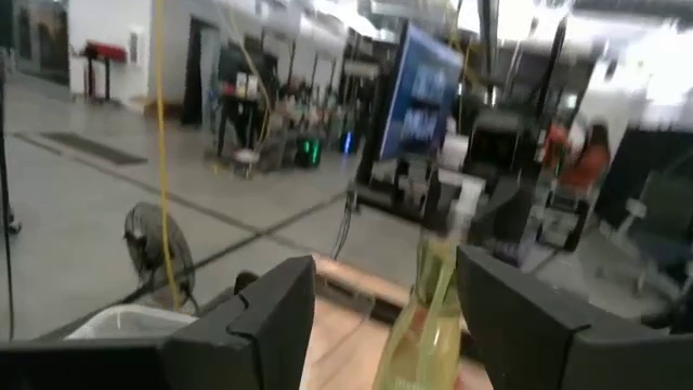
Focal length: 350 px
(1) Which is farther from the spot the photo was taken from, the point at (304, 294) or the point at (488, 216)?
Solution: The point at (488, 216)
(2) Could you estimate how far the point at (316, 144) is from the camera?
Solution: 17.8 feet
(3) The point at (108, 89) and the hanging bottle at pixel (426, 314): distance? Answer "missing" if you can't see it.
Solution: 22.6 feet
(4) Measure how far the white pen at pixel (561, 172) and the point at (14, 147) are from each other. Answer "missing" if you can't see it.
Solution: missing
